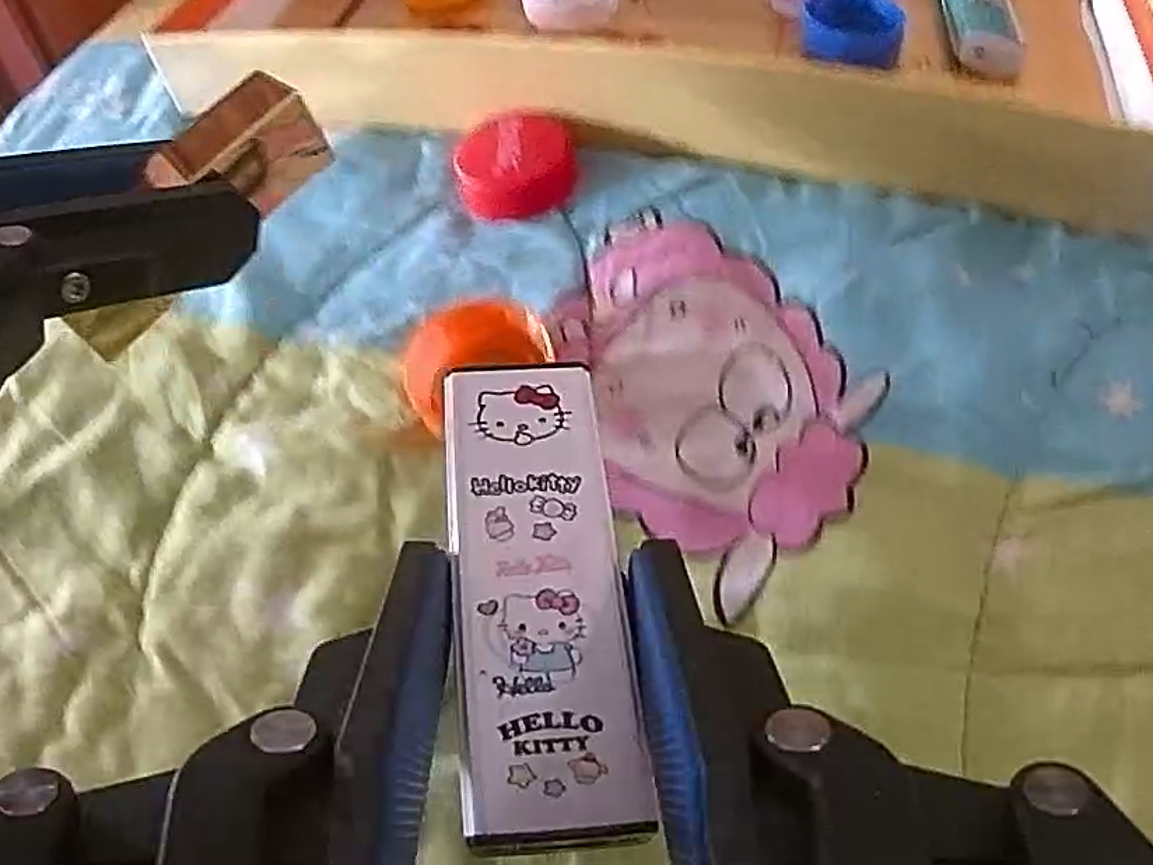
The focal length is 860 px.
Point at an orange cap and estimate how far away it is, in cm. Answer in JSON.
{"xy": [463, 335], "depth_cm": 17.2}
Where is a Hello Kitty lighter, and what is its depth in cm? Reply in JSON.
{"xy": [556, 764], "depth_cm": 10.5}
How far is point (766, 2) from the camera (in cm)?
25.0
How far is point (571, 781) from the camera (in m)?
0.103
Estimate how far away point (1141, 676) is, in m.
0.119
